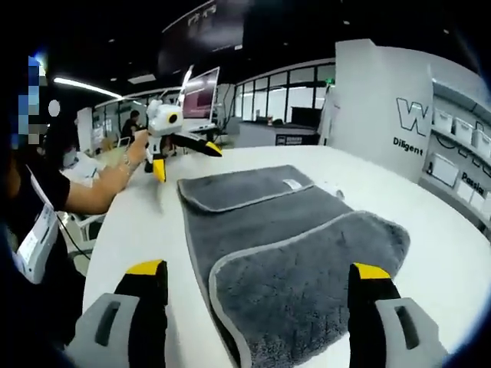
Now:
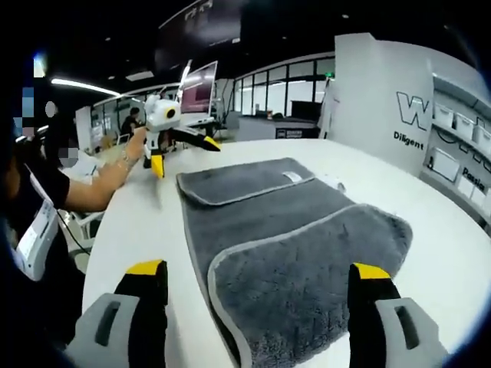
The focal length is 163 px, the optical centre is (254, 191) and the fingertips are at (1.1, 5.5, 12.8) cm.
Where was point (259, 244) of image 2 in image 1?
[259, 251]
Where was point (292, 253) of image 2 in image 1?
[292, 259]
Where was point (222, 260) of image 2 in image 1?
[222, 265]
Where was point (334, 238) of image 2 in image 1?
[333, 244]
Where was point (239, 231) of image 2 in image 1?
[240, 237]
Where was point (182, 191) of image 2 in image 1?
[184, 197]
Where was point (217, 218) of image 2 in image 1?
[219, 223]
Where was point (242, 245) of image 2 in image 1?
[242, 252]
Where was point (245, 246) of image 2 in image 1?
[245, 252]
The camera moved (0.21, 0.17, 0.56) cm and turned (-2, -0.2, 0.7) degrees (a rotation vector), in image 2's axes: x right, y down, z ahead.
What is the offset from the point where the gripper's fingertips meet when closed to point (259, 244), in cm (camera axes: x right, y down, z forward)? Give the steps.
Same point in image 1: (259, 251)
Lens distortion: small
Corrected for the turn = (259, 251) rotated by (2, 0.2, -0.7) degrees = (260, 245)
Shift in x = 260 − 259 = 1 px, too small to triangulate
Estimated depth ≈ 20.7 cm
Right of the camera ≈ 0.7 cm
Down from the camera ≈ 7.1 cm
Offset = (right, down, depth) − fingertips = (0.7, 7.1, 20.7) − (1.1, 5.5, 12.8) = (-0.4, 1.6, 7.9) cm
Between the fingers? no
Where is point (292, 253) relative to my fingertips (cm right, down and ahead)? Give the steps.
Same point in image 1: (292, 259)
Lens distortion: small
Corrected for the turn = (292, 259) rotated by (2, 0.2, -0.7) degrees = (293, 252)
Shift in x = 293 − 292 = 1 px, too small to triangulate
Estimated depth ≈ 19.8 cm
Right of the camera ≈ 5.0 cm
Down from the camera ≈ 8.2 cm
Offset = (right, down, depth) − fingertips = (5.0, 8.2, 19.8) − (1.1, 5.5, 12.8) = (3.9, 2.7, 7.0) cm
Between the fingers? no
